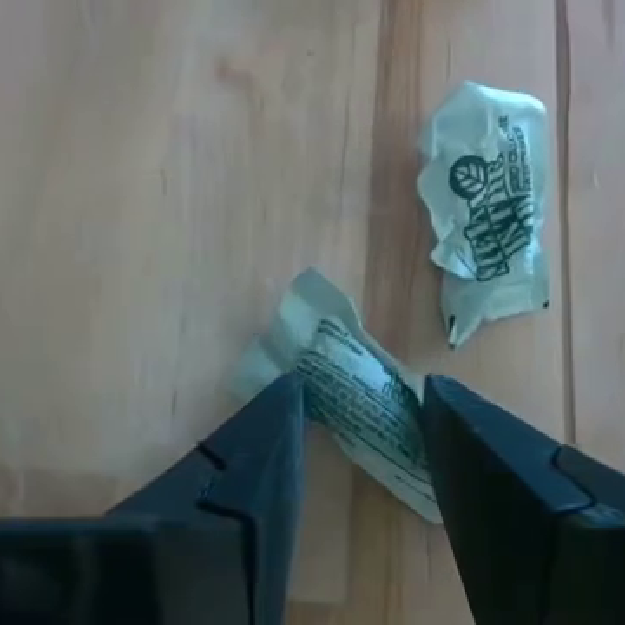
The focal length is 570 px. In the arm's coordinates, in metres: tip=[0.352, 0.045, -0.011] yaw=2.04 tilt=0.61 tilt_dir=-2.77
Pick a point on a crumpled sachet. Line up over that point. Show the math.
Crumpled sachet: at (353, 391)
Where the gripper would land: (375, 406)
Error right in the image: about -0.004 m
Error up in the image: about 0.002 m
Image right, in the arm's axes = (cos(yaw), sin(yaw)) = (cos(2.04), sin(2.04)) = (-0.452, 0.892)
Image up, in the arm's axes = (-sin(yaw), cos(yaw)) = (-0.892, -0.452)
Move = error right * image right + error up * image up = -0.004 * (-0.452, 0.892) + 0.002 * (-0.892, -0.452) = (0.000, -0.004) m
New position = tip + move = (0.352, 0.045) + (0.000, -0.004) = (0.352, 0.041) m
Distance to move = sqrt(0.000^2 + (-0.004)^2) = 0.004 m
Lined up already (within 0.02 m)? 0.004 < 0.02, so yes
